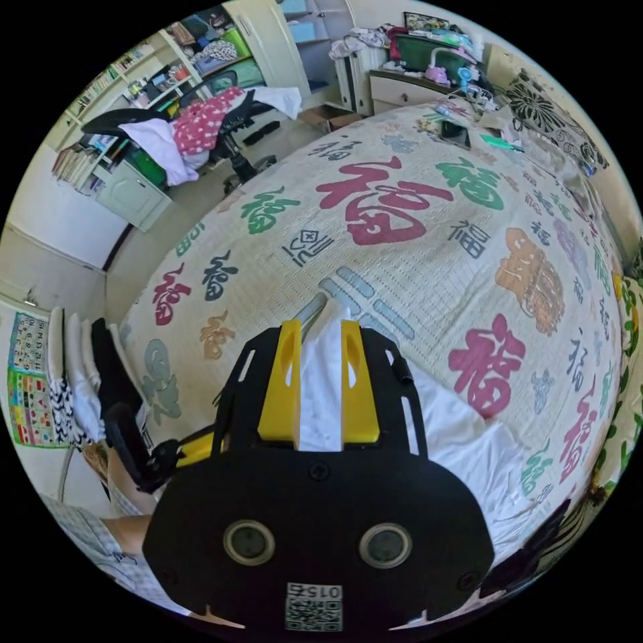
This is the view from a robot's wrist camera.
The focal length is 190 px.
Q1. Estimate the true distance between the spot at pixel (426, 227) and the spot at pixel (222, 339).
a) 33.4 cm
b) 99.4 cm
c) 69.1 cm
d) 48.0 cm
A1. a)

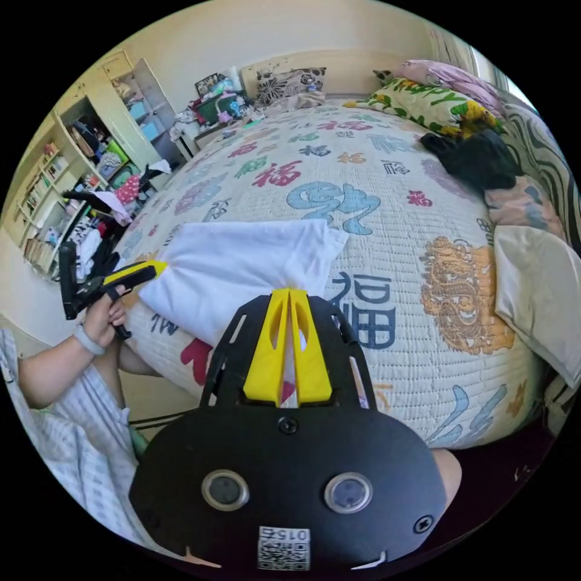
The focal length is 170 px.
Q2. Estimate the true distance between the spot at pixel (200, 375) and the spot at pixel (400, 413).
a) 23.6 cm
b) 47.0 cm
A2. a)

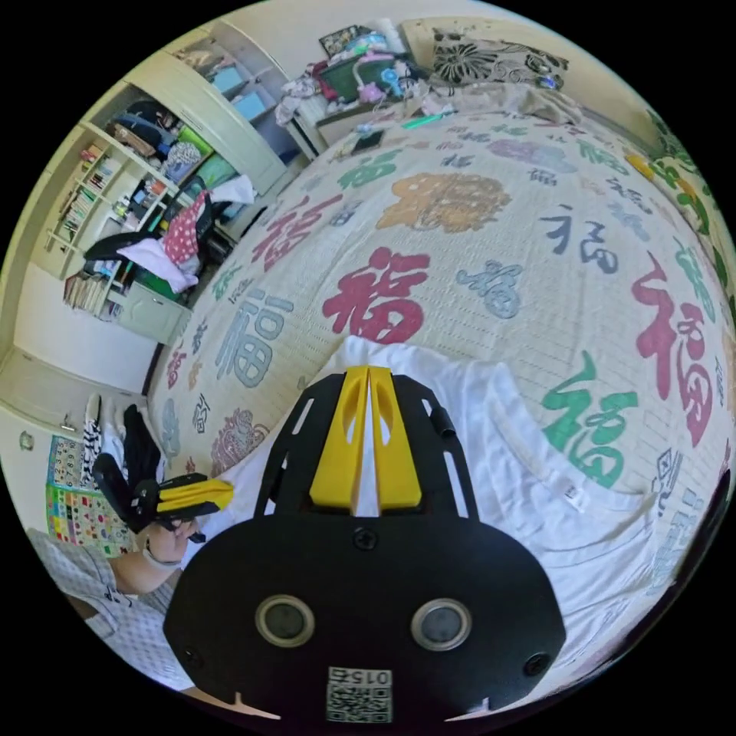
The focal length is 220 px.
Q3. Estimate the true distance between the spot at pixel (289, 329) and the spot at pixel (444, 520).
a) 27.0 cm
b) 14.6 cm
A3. a)

